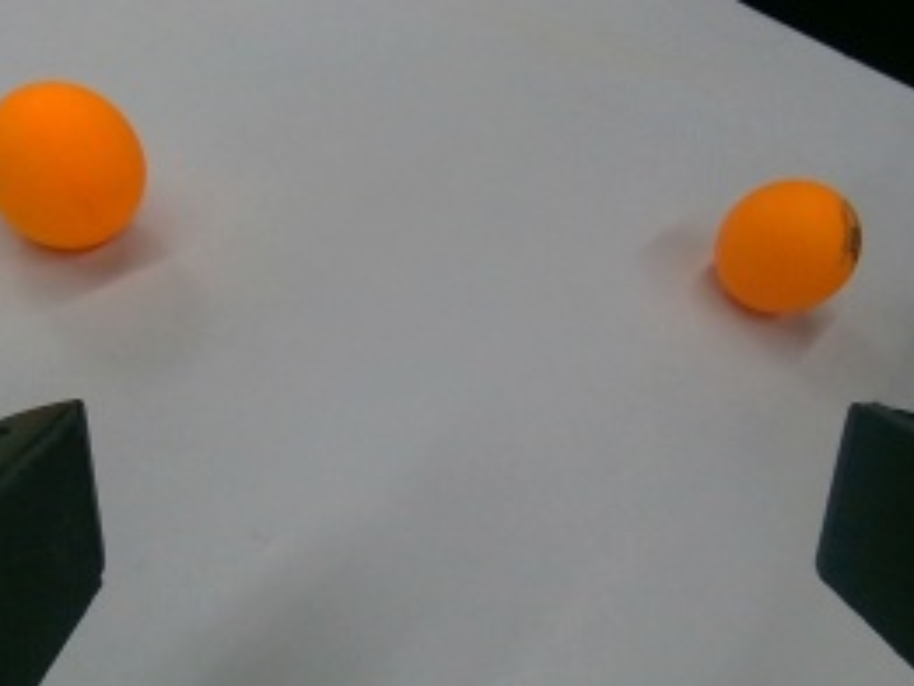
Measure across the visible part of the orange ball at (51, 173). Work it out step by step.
Real size ~ 3.8 cm
Edges: (6, 219), (115, 110)
Size in pixels = sqrt((115 - 6)**2 + (219 - 110)**2) = 154 px
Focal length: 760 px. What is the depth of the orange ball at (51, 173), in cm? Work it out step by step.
Depth = focal length * real size / size in pixels = 760 * 3.8 / 154 = 18.8 cm
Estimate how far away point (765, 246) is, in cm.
22.1
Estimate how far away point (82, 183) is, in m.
0.183
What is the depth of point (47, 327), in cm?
18.8
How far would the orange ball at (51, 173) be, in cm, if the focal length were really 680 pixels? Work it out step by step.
Depth = focal length * real size / size in pixels = 680 * 3.8 / 154 = 16.8 cm
